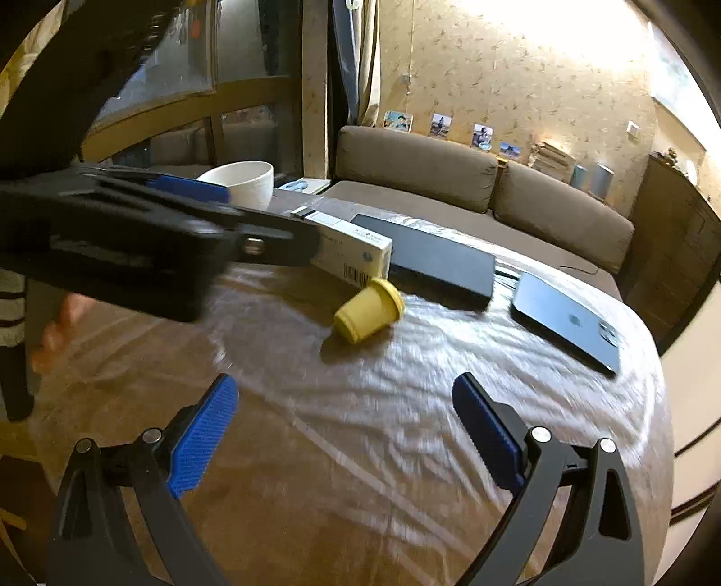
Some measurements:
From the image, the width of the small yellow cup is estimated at 32 millimetres.
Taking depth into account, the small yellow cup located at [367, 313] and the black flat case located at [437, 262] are 101 millimetres apart.
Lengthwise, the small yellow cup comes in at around 51 millimetres.
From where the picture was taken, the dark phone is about 210 millimetres away.
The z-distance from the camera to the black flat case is 247 millimetres.
